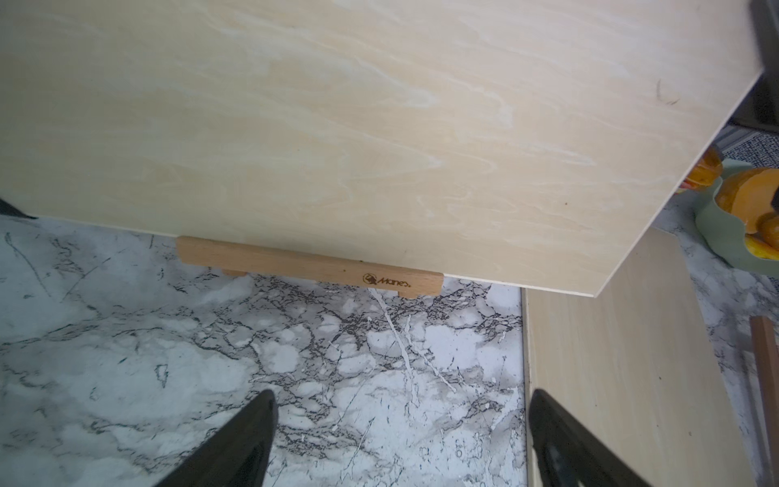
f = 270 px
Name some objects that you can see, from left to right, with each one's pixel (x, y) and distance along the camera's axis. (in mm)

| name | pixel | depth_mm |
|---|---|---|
| light wooden board | [533, 143] | 153 |
| light wooden board | [634, 363] | 325 |

